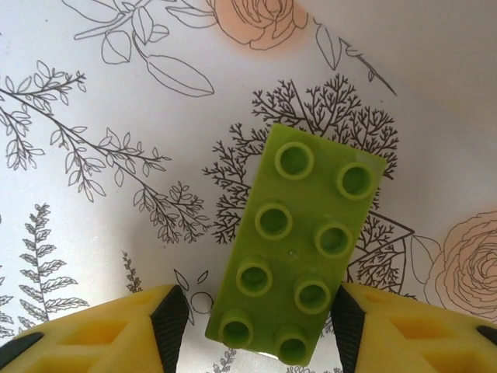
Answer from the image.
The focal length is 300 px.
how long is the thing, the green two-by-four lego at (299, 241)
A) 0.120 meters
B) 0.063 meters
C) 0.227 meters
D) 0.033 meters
B)
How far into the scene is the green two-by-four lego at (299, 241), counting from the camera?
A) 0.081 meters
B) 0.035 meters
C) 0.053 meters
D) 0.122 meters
A)
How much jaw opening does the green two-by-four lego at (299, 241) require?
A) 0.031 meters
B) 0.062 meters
A)
